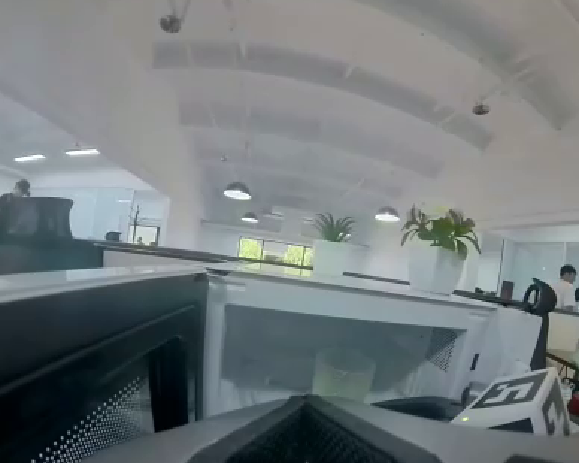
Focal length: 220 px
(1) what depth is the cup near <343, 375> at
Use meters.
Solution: Depth: 0.213 meters.
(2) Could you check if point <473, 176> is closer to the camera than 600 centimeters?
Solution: yes
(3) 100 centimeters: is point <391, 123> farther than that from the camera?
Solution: yes
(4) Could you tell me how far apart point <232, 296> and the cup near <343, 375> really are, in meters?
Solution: Around 0.154 meters, point to point.
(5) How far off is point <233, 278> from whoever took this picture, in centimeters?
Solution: Depth: 19.1 centimeters.
